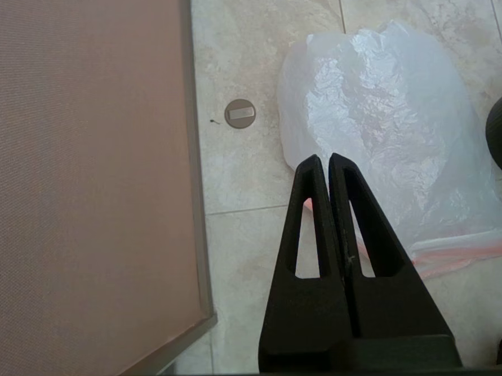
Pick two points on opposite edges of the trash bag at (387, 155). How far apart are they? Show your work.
True size ≈ 41.8 cm
Opposite edges: (349, 34), (426, 276)
Size in pixels = sqrt((426 - 349)^2 + (276 - 34)^2) = 254 px
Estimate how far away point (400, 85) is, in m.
0.549
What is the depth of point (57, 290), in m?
0.280
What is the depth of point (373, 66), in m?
0.545
